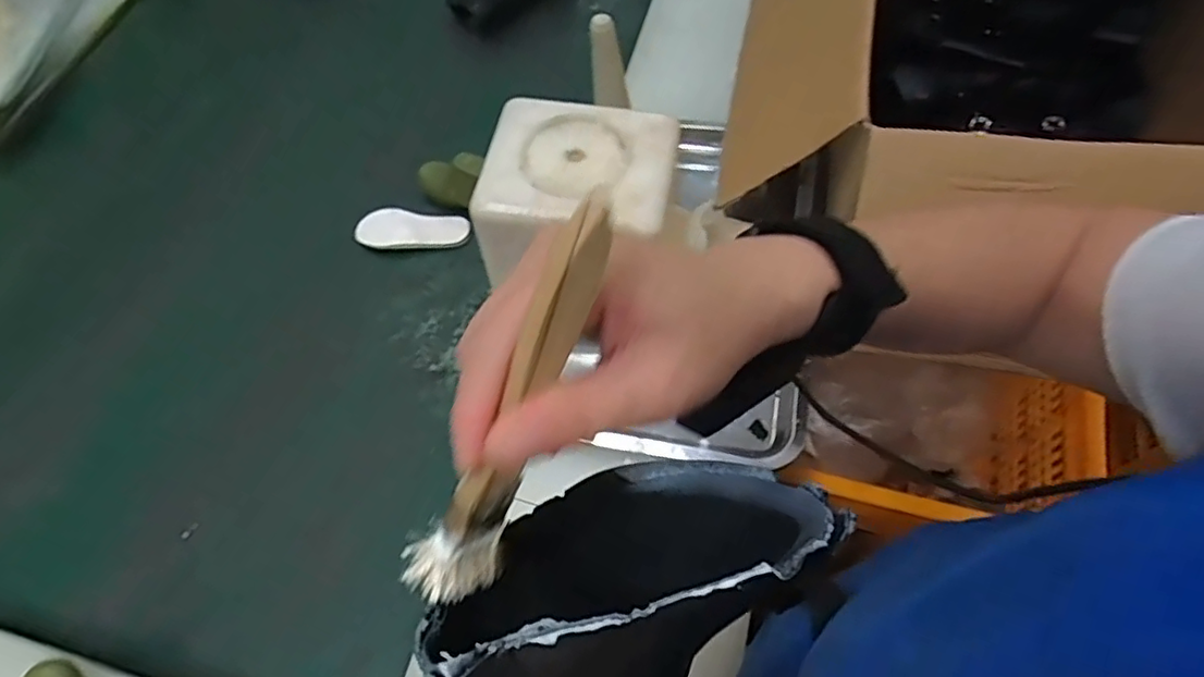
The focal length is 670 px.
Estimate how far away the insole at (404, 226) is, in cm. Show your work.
Edge pixels: (354, 229), (470, 229)
Actual size across the line of sight ≈ 13.4 cm
Size in pixels = 470 - 354 = 116 px
Depth = focal length * actual size / size in pixels = 670 * 13.4 / 116 = 77.4 cm
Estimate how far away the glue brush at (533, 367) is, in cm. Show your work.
Edge pixels: (609, 200), (421, 595)
Actual size across the line of sight ≈ 12.8 cm
Size in pixels = sqrt((609 - 421)^2 + (595 - 200)^2) = 437 px
Depth = focal length * actual size / size in pixels = 670 * 12.8 / 437 = 19.6 cm
